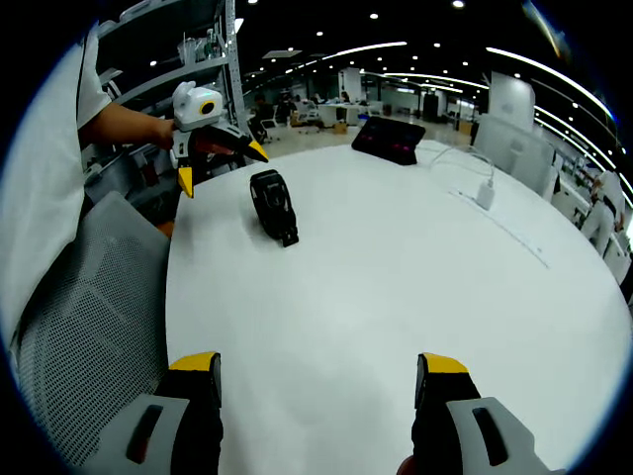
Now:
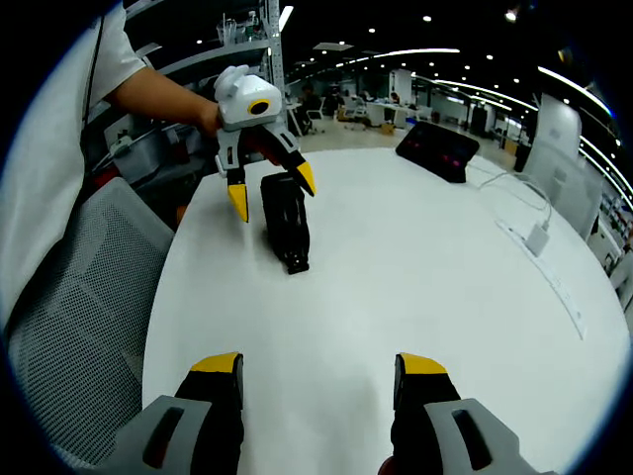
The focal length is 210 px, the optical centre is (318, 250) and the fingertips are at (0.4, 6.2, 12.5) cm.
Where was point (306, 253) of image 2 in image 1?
[295, 228]
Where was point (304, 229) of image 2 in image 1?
[290, 212]
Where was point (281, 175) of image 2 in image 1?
[263, 173]
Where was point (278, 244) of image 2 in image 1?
[271, 226]
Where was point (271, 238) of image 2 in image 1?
[264, 224]
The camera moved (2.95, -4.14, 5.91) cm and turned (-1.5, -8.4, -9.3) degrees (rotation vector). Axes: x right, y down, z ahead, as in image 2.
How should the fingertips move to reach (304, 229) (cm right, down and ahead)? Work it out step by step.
Match in image 1: (290, 212)
Lens distortion: small
Without the rotation = (290, 212) rotated by (1.5, 8.4, 9.3) degrees = (328, 205)
Parallax in x = 328 - 304 = 24 px
Pixels from centre = 328 - 318 = 10 px
Depth = (focal length * move right - pixels from centre * move ahead) / parallax = (210 * 2.95 - 10 * 5.91) / 24 = (619.5 - 59.1) / 24 = 560.4 / 24 = 23.3 cm
Right of the camera = (x - centre x) * depth / focal length = (304 - 318) * 23.3 / 210 = -1.6 cm
Down from the camera = (y - centre y) * depth / focal length = (229 - 250) * 23.3 / 210 = -2.3 cm
From the fingertips = (right, down, depth) - fingertips = (-1.6, -2.3, 23.3) - (0.4, 6.2, 12.5) = (-2.0, -8.5, 10.8) cm
Between the fingers? no
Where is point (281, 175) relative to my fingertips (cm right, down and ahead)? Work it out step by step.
Match in image 1: (263, 173)
Lens distortion: small
Without the rotation = (263, 173) rotated by (1.5, 8.4, 9.3) degrees = (308, 163)
Parallax in x = 308 - 281 = 27 px
Pixels from centre = 308 - 318 = -10 px
Depth = (focal length * move right - pixels from centre * move ahead) / parallax = (210 * 2.95 - (-10) * 5.91) / 27 = (619.5 - (-59.1)) / 27 = 678.6 / 27 = 25.1 cm
Right of the camera ~ -4.7 cm
Down from the camera ~ -9.5 cm
From the fingertips = (right, down, depth) - fingertips = (-4.7, -9.5, 25.1) - (0.4, 6.2, 12.5) = (-5.1, -15.7, 12.6) cm
Between the fingers? no
